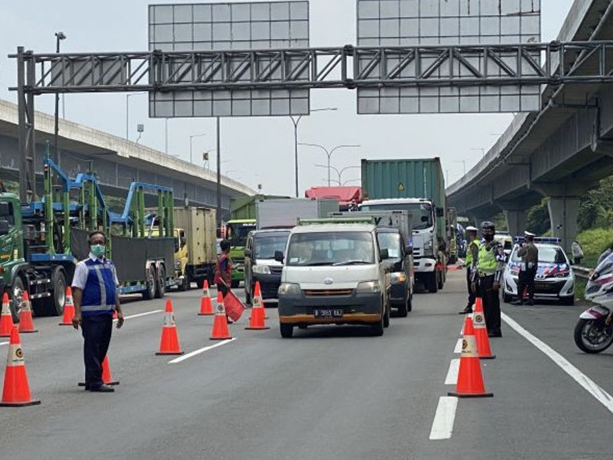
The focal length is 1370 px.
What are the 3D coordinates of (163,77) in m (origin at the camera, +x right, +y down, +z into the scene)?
(-4.06, -4.32, 38.65)

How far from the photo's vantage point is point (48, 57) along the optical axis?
37.9 meters

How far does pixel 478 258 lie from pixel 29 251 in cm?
1371

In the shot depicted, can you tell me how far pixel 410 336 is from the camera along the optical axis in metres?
23.0

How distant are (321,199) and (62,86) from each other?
932 centimetres

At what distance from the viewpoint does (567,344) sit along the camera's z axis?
21.0 m

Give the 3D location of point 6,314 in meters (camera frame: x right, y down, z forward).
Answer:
(-5.49, 1.55, 24.89)

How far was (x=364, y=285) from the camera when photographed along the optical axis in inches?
895

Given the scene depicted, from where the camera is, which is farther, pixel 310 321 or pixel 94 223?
pixel 94 223

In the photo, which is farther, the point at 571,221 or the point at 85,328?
the point at 571,221

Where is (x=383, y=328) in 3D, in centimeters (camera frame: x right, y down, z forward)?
(133, 172, 2384)

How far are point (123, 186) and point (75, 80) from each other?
37637 millimetres

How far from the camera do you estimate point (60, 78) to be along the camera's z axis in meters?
38.6

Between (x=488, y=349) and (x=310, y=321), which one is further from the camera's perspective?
(x=310, y=321)

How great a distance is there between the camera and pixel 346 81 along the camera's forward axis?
125 feet

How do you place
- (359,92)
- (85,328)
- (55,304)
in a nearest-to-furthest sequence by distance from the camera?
(85,328) < (55,304) < (359,92)

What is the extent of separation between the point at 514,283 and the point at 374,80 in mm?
6911

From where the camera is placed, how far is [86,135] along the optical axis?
2534 inches

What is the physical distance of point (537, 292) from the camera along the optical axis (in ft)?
114

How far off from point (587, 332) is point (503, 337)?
352 cm

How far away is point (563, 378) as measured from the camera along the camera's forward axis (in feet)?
51.8

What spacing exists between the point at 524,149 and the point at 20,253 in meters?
41.0

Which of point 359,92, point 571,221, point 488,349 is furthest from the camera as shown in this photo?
point 571,221
